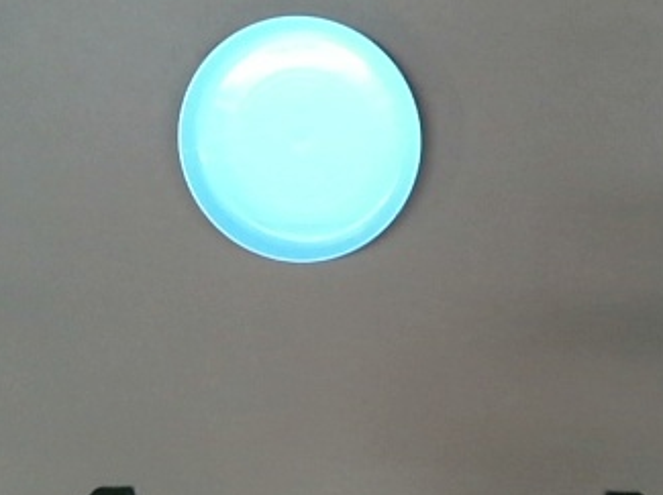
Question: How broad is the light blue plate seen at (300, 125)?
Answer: about 7.3 in

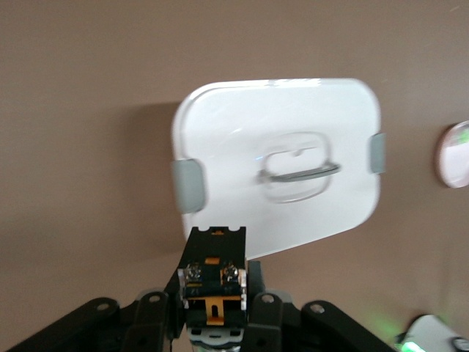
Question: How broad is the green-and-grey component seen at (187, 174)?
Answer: about 1.3 in

